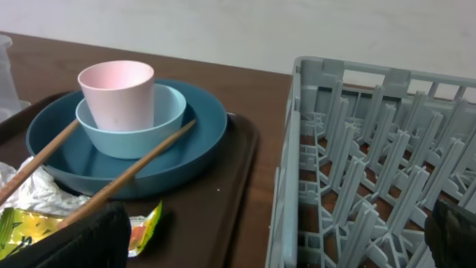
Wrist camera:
Input: Were the pink cup exchanged with an item placed at the very middle of the picture, in which direction, left or right, would the pink cup be carried?
Output: right
Input: In the camera's view, shifting the gripper which way, left or right, would widen the sideways gap to the pink cup?
Output: right
